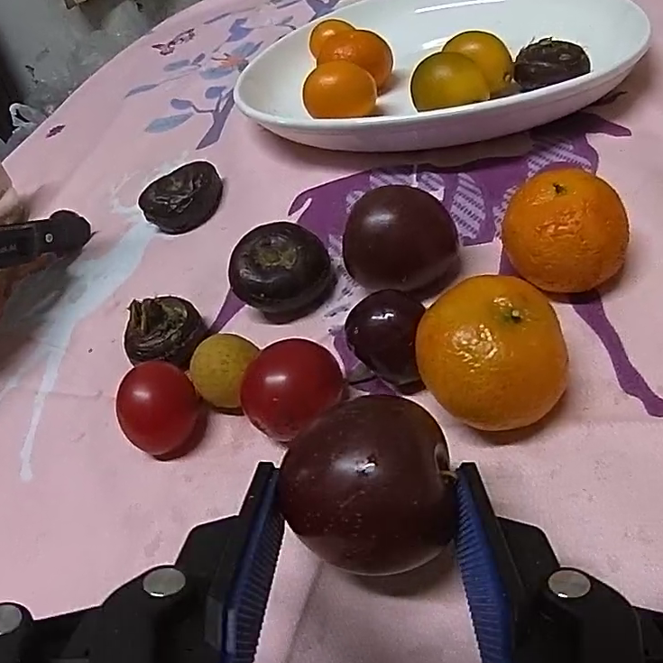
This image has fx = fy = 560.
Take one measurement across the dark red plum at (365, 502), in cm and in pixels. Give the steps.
True size ≈ 4.0 cm
Opposite edges: (356, 398), (372, 576)
Apparent size = √((372 - 356)² + (576 - 398)²) = 179 px
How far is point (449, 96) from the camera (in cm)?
24.0
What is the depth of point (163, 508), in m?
0.17
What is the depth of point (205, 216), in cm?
28.7
